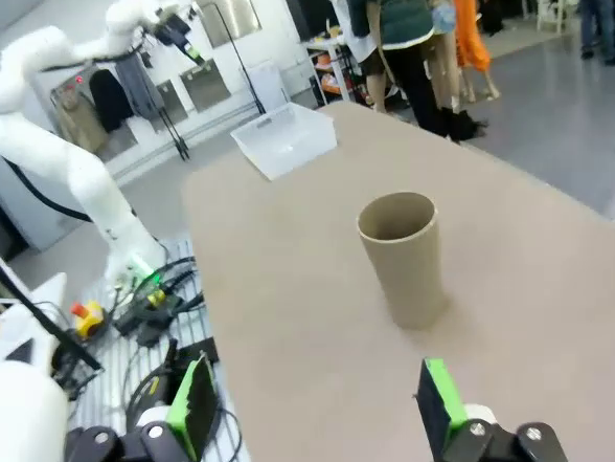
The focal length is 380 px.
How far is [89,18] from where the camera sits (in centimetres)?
295.2

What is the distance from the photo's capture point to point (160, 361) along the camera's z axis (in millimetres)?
749

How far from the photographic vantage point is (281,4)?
3646mm

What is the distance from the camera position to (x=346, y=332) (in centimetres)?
48.6

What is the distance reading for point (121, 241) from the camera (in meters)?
0.926

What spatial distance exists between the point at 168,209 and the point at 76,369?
2278 millimetres

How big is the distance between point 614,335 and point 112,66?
4108 millimetres

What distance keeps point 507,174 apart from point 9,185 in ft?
14.181

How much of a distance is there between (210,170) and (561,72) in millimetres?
3405

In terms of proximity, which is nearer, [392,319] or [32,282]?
[392,319]

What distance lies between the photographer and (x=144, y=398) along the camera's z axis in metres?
0.642

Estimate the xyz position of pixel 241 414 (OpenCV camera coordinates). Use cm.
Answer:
(-8.5, 23.0, 43.6)

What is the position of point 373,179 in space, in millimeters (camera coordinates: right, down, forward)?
(132, -103, 749)

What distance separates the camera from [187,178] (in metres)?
1.102

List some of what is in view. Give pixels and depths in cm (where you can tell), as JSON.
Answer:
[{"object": "cup", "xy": [403, 258], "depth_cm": 36.6}, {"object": "basket", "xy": [290, 149]}]

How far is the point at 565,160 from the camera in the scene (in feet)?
6.132

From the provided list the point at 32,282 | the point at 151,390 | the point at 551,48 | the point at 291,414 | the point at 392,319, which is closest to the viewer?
the point at 291,414

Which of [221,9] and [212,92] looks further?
[212,92]
